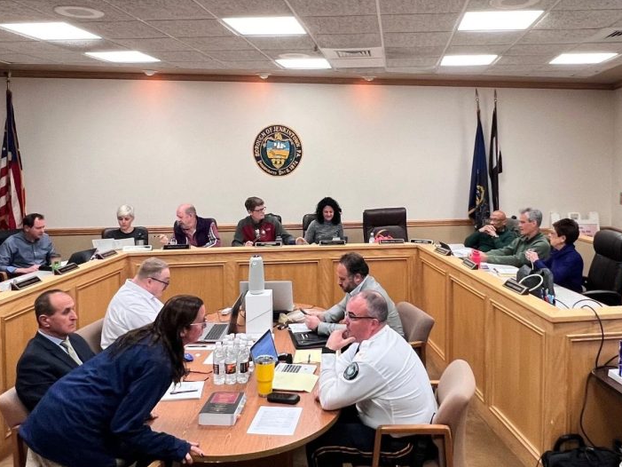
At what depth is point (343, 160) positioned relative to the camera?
26.9 feet

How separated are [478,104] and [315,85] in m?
2.33

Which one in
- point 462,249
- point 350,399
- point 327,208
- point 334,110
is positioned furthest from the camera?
point 334,110

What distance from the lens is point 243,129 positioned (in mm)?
7962

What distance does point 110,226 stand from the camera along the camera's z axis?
26.0 ft

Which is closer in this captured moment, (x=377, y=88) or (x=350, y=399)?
(x=350, y=399)

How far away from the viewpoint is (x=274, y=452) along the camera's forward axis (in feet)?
7.57

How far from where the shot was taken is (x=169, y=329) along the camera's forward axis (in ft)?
7.90

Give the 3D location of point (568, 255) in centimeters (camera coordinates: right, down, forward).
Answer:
(213, 18, 485)

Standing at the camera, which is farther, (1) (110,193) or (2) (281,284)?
(1) (110,193)

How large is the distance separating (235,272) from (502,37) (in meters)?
3.16

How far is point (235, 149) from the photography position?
797 cm

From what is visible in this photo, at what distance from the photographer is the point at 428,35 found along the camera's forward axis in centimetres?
501

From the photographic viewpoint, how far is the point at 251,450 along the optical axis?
2298mm

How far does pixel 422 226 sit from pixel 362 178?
3.68ft

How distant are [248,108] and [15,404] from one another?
19.3 feet

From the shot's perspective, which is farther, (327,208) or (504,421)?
(327,208)

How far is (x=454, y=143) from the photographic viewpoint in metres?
8.37

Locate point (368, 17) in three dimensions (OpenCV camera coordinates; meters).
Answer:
(0.43, -1.62, 4.38)

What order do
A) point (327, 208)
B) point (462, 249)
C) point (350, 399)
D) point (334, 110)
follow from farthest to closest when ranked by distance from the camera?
point (334, 110)
point (327, 208)
point (462, 249)
point (350, 399)

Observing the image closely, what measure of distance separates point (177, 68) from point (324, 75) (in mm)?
1925

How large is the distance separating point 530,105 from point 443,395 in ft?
22.0

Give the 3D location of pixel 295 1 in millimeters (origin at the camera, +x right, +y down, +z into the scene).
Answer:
(-106, -1564, 3939)
